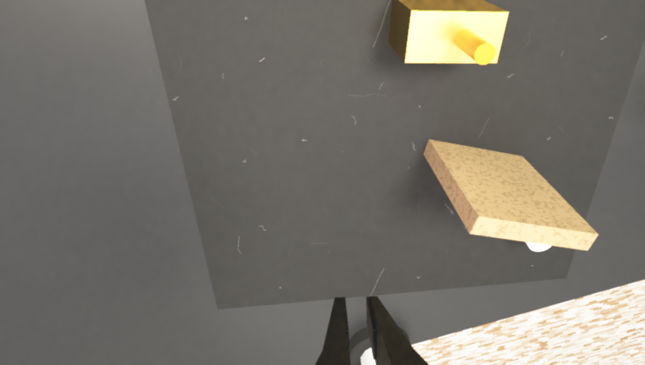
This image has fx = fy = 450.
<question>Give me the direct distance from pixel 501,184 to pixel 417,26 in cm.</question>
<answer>16.7 cm</answer>
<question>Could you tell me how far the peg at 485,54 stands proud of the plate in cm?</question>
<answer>4.3 cm</answer>
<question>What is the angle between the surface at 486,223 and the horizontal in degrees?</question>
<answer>0 deg</answer>
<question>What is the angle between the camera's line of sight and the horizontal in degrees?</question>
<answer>58 deg</answer>
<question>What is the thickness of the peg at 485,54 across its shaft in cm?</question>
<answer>1.5 cm</answer>
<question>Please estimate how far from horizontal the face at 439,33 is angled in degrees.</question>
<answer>0 deg</answer>
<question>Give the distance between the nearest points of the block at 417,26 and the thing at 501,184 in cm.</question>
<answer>9.9 cm</answer>
